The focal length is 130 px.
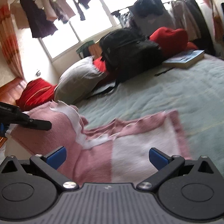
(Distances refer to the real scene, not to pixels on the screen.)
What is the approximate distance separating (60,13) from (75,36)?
2.418 ft

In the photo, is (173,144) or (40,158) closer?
(40,158)

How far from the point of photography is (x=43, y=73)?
2.167 metres

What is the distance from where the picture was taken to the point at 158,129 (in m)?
0.272

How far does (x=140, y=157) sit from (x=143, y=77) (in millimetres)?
517

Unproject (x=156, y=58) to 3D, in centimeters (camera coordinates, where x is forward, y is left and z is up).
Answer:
(67.7, -26.3, 31.3)

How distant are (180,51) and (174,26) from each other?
1123 millimetres

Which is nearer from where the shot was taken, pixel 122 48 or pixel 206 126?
pixel 206 126

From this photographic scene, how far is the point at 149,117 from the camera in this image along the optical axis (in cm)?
30.8

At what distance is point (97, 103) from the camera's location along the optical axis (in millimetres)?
648

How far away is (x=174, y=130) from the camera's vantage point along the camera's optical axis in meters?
0.242

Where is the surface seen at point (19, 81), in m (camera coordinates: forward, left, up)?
(1.473, 1.337, 0.456)

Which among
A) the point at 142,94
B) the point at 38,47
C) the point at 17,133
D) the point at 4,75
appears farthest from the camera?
the point at 38,47

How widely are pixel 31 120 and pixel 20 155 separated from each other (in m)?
0.068

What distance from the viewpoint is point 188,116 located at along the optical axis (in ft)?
0.941

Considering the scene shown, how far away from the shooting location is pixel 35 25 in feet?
4.126

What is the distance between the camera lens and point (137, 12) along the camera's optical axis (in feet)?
4.523
